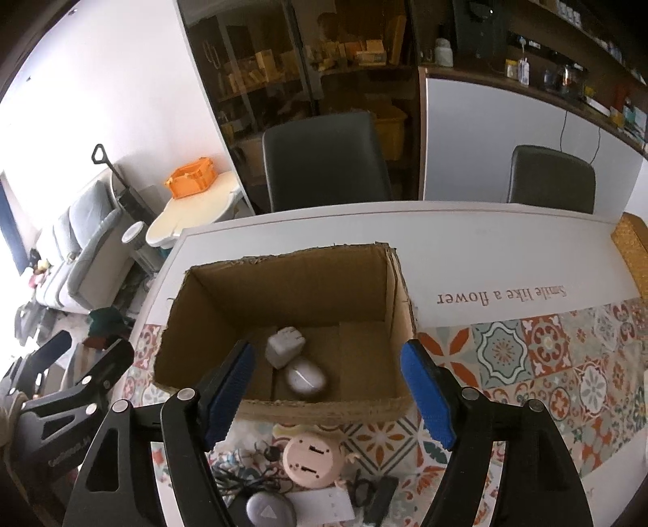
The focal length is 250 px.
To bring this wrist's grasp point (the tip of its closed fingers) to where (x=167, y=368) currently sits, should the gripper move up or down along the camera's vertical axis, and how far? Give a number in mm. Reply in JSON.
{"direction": "down", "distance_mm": 54}

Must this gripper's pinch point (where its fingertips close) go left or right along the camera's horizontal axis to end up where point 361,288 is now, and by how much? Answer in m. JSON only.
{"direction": "right", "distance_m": 0.036}

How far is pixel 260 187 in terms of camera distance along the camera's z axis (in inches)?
46.28

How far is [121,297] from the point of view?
1.573m

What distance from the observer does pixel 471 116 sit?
25.65 inches

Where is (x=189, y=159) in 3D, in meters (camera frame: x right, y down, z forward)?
(-0.904, -0.783, 1.318)

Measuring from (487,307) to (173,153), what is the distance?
180.3cm

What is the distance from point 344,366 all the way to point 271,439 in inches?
5.50

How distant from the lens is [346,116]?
0.668 metres

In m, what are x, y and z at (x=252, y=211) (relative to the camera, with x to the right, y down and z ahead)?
(-0.402, -0.364, 1.260)

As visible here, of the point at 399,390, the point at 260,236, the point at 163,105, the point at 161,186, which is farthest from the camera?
the point at 161,186

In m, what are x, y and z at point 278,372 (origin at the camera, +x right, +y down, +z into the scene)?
(-0.068, 0.127, 0.321)

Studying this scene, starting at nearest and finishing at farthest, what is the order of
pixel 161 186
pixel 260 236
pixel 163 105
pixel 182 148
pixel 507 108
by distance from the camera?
pixel 260 236 < pixel 507 108 < pixel 163 105 < pixel 182 148 < pixel 161 186

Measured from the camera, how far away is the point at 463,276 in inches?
14.70

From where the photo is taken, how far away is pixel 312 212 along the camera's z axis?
0.541 m

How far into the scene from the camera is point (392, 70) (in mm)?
703

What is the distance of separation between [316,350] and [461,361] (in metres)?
0.201

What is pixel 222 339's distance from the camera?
1.045 ft

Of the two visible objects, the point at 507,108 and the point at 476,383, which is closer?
the point at 476,383

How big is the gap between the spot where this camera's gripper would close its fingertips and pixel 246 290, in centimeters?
18.3

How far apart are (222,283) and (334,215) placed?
316 mm

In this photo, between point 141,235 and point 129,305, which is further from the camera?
point 129,305

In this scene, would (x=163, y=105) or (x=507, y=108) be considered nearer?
(x=507, y=108)

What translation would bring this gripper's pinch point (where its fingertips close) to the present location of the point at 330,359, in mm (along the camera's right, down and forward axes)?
(2, 71, 193)

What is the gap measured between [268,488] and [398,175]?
4.056 feet

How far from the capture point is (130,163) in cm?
128.3

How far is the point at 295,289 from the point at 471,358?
0.254m
